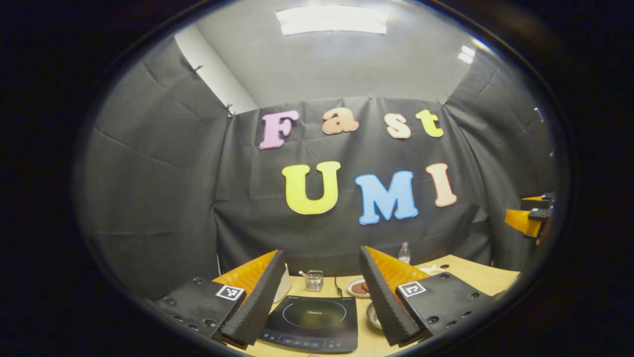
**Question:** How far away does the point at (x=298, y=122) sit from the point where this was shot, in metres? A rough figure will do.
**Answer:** Approximately 1.11 m.

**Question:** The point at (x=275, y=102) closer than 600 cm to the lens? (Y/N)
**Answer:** Y.

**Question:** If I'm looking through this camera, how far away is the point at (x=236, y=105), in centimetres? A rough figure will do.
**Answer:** Approximately 187 cm.

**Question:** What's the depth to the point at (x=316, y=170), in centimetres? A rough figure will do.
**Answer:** Approximately 95 cm.

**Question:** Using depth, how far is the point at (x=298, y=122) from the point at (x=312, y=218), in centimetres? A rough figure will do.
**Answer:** Approximately 79 cm.

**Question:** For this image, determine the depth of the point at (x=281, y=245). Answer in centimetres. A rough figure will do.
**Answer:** Approximately 83 cm.

